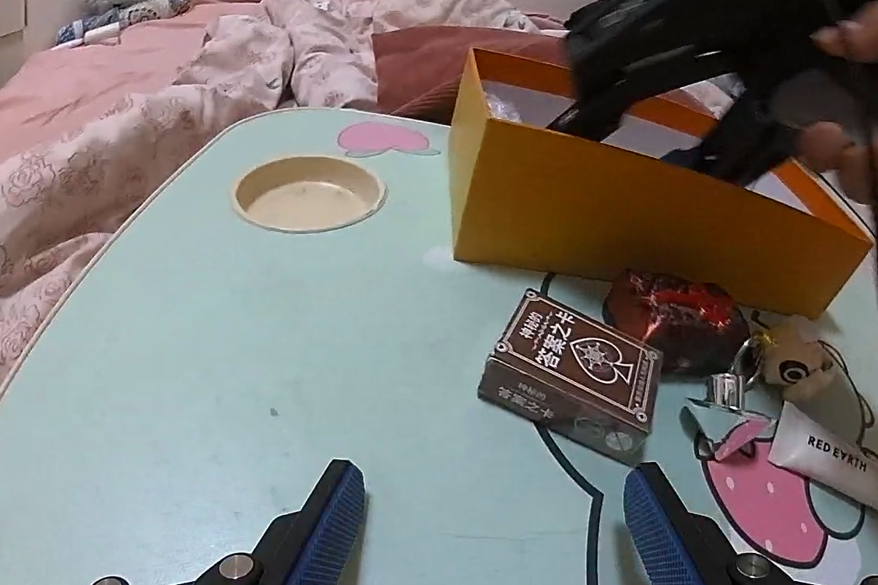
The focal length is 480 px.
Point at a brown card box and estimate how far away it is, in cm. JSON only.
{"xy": [561, 369], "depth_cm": 14.6}
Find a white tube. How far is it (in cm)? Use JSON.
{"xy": [807, 450], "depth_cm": 16.2}
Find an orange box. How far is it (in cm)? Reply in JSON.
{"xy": [539, 200], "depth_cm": 18.6}
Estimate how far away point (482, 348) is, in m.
0.173
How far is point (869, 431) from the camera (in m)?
0.201
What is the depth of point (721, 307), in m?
0.182
